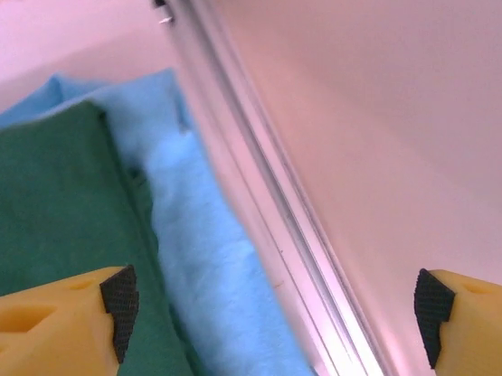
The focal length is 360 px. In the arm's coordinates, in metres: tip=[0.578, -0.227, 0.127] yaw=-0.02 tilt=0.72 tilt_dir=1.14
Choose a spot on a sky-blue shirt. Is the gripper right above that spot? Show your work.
Sky-blue shirt: at (201, 240)
Where the gripper would land: (217, 257)
Offset right in the image ≈ -0.008 m
Offset up in the image ≈ 0.008 m
Image right, in the arm's axes = (cos(yaw), sin(yaw)) = (cos(-0.02), sin(-0.02)) = (1.000, -0.020)
Image up, in the arm's axes = (-sin(yaw), cos(yaw)) = (0.020, 1.000)
Move = offset right × image right + offset up × image up = -0.008 × (1.000, -0.020) + 0.008 × (0.020, 1.000) = (-0.008, 0.008) m
New position = tip + move = (0.578, -0.227) + (-0.008, 0.008) = (0.570, -0.219) m
Length of the move = √((-0.008)² + 0.008²) = 0.011 m
Lined up (within 0.02 m)? 0.011 < 0.02, so yes
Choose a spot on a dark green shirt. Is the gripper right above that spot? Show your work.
Dark green shirt: at (47, 187)
Where the gripper would land: (217, 257)
Offset right in the image ≈ -0.076 m
Offset up in the image ≈ 0.031 m
Image right, in the arm's axes = (cos(yaw), sin(yaw)) = (cos(-0.02), sin(-0.02)) = (1.000, -0.020)
Image up, in the arm's axes = (-sin(yaw), cos(yaw)) = (0.020, 1.000)
Move = offset right × image right + offset up × image up = -0.076 × (1.000, -0.020) + 0.031 × (0.020, 1.000) = (-0.075, 0.033) m
New position = tip + move = (0.578, -0.227) + (-0.075, 0.033) = (0.503, -0.194) m
Length of the move = √((-0.075)² + 0.033²) = 0.082 m
Lined up (within 0.02 m)? 0.082 ≥ 0.02, so no
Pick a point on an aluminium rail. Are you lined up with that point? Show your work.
Aluminium rail: at (255, 177)
Where the gripper would land: (217, 257)
Offset right in the image ≈ 0.024 m
Offset up in the image ≈ 0.043 m
Image right, in the arm's axes = (cos(yaw), sin(yaw)) = (cos(-0.02), sin(-0.02)) = (1.000, -0.020)
Image up, in the arm's axes = (-sin(yaw), cos(yaw)) = (0.020, 1.000)
Move = offset right × image right + offset up × image up = 0.024 × (1.000, -0.020) + 0.043 × (0.020, 1.000) = (0.025, 0.043) m
New position = tip + move = (0.578, -0.227) + (0.025, 0.043) = (0.603, -0.184) m
Length of the move = √(0.025² + 0.043²) = 0.050 m
Lined up (within 0.02 m)? 0.050 ≥ 0.02, so no
